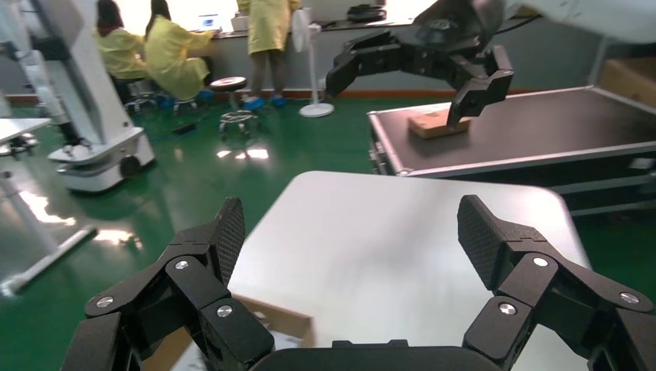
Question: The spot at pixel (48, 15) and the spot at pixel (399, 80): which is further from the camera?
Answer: the spot at pixel (399, 80)

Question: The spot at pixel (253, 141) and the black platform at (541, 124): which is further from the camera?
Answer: the spot at pixel (253, 141)

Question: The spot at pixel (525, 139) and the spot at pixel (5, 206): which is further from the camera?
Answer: the spot at pixel (5, 206)

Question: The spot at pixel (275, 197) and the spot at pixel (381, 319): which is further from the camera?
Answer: the spot at pixel (275, 197)

